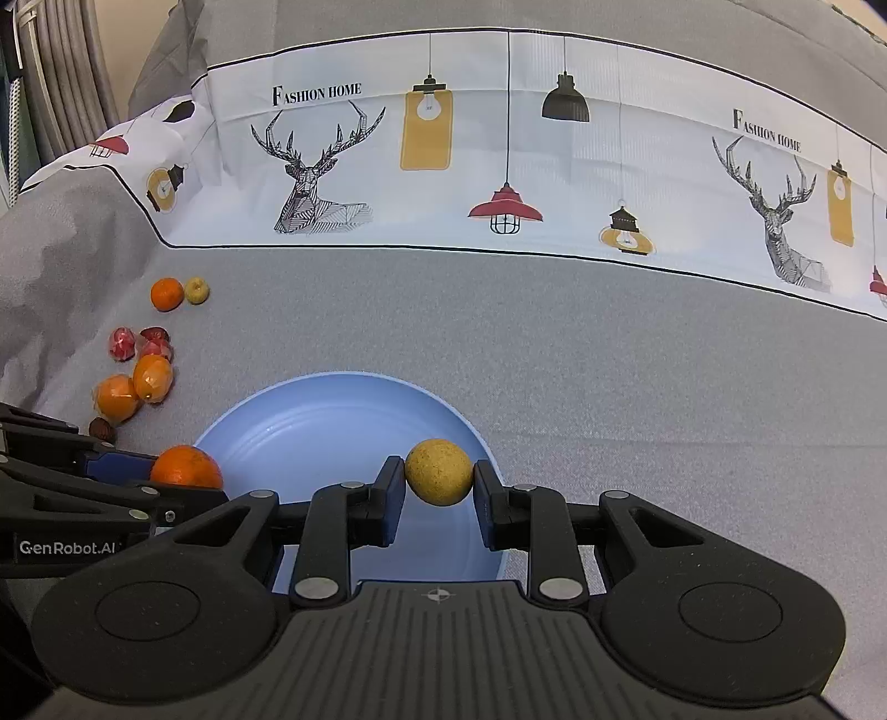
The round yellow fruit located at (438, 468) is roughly 0.025 meters across.
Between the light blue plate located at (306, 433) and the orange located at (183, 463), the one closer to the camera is the orange.
